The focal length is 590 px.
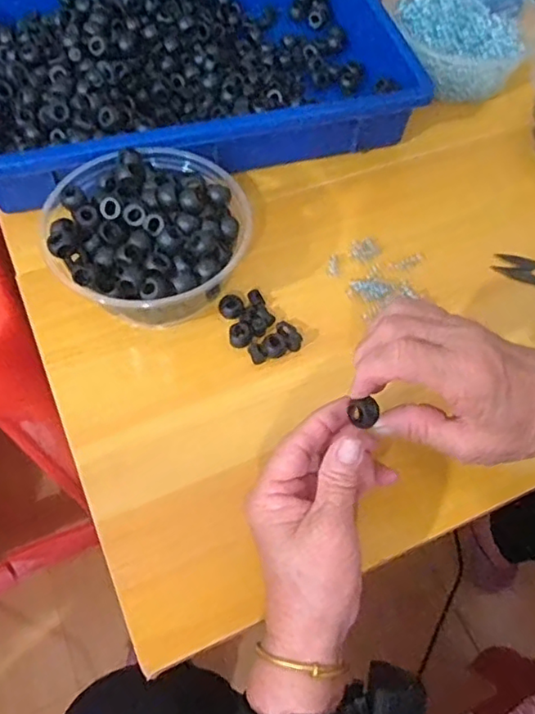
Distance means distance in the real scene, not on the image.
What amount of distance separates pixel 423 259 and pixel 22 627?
0.682 meters

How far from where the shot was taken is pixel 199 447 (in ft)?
1.245

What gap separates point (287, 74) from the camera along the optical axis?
560 millimetres

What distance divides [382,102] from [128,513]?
1.194 feet

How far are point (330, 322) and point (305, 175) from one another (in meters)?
0.152

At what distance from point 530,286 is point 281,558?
0.992ft

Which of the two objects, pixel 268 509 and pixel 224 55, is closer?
pixel 268 509

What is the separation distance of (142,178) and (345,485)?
0.259 meters

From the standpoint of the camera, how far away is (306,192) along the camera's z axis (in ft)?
1.645

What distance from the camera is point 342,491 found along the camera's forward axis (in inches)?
11.69

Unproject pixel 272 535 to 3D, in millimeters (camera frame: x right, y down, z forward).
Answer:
(3, 92, 296)

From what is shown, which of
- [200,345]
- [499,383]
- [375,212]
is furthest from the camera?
[375,212]

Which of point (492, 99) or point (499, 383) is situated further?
point (492, 99)

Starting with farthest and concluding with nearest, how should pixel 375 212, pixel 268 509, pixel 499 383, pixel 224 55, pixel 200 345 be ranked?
pixel 224 55 → pixel 375 212 → pixel 200 345 → pixel 268 509 → pixel 499 383

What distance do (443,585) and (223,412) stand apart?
0.577m

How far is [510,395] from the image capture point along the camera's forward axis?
0.277 meters

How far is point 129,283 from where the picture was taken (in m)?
0.371

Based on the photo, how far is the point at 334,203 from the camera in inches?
19.43

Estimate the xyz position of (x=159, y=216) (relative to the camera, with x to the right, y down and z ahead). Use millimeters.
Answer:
(-70, -92, 400)

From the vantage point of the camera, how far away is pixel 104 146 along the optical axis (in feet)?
1.448

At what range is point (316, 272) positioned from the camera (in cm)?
45.6

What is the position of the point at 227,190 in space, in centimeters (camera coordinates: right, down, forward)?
(-2.7, -11.5, 41.8)
